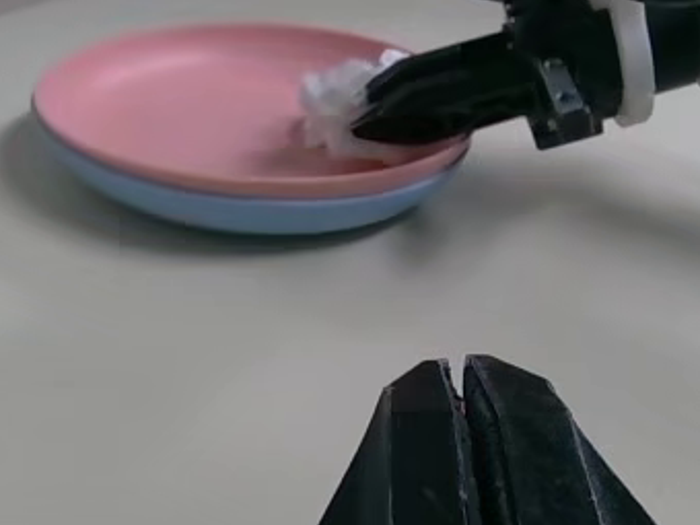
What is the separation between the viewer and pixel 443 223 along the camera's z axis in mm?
342

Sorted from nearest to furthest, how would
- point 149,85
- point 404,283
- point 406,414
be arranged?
point 406,414 → point 404,283 → point 149,85

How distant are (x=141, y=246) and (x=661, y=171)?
0.838 feet

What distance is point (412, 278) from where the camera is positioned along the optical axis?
30.5cm

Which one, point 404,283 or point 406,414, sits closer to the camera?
point 406,414

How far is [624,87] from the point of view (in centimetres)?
30.8

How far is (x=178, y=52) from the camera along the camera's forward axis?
431 millimetres

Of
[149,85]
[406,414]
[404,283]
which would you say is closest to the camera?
[406,414]

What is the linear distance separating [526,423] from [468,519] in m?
0.014

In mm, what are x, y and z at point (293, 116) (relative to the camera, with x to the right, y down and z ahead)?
(-27, -71, 403)

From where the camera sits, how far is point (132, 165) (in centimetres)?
29.5

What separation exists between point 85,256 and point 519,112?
17.5cm

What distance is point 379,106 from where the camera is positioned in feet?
1.109

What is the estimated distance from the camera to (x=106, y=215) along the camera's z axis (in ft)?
1.071

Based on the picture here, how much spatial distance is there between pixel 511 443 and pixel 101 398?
186mm

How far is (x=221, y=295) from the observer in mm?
286

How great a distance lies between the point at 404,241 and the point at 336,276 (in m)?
0.038

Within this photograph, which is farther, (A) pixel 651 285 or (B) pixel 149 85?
(B) pixel 149 85

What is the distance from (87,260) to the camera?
0.979 ft

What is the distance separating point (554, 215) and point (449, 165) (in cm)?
5.6

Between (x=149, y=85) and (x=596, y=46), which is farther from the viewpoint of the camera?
(x=149, y=85)

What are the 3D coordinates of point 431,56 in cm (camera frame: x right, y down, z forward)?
(3.3, -8.2, 33.0)

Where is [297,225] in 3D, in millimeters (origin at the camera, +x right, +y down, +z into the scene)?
(-19, -14, 307)
